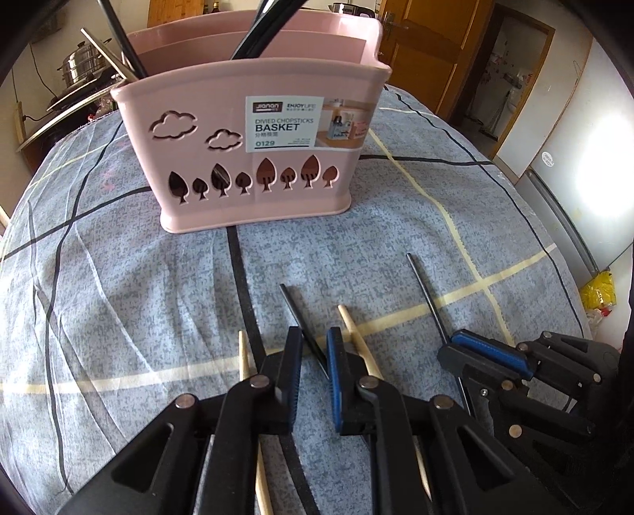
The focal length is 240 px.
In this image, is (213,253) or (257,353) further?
(213,253)

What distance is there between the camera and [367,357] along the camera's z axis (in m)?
0.121

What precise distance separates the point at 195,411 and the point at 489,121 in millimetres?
4169

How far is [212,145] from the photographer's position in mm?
109

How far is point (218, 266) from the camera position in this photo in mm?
139

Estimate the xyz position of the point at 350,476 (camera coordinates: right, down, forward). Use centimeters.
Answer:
(1.9, 10.4, 9.0)

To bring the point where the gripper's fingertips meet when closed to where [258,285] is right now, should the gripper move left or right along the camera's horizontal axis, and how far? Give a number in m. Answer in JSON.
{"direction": "left", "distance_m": 0.031}

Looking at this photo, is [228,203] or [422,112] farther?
[422,112]

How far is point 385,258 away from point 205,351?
0.125 metres

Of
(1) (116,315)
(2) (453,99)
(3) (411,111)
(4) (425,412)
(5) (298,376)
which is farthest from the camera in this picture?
(2) (453,99)

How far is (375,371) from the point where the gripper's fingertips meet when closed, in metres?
0.039

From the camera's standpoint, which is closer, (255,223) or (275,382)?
(275,382)

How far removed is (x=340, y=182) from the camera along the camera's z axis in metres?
0.157

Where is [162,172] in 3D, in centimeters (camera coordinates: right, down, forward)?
(-8.7, -5.8, 11.3)

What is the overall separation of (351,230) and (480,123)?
379.0cm

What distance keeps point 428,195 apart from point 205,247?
0.637ft

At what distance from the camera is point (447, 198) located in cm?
20.4

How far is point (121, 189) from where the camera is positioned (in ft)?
0.537

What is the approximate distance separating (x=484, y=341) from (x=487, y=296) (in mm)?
57

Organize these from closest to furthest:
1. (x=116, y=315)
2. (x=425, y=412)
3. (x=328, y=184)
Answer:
1. (x=425, y=412)
2. (x=116, y=315)
3. (x=328, y=184)

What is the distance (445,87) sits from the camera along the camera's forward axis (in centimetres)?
110.2

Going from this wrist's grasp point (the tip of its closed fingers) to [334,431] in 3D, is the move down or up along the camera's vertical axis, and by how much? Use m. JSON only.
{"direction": "down", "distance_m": 0.044}

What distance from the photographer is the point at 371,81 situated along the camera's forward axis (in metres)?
0.091

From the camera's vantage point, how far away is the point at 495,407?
0.262ft

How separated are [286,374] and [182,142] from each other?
121 mm

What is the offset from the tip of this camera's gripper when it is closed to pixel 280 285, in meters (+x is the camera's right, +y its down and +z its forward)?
(-0.018, -0.027, 0.008)

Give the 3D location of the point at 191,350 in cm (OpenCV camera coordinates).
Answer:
(-6.5, 4.1, 11.3)
